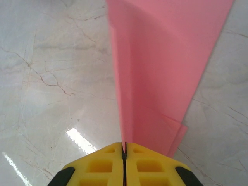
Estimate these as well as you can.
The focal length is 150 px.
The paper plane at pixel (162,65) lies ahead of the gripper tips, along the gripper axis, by 41mm.
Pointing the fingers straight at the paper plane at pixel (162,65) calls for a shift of 28mm right and 41mm up.
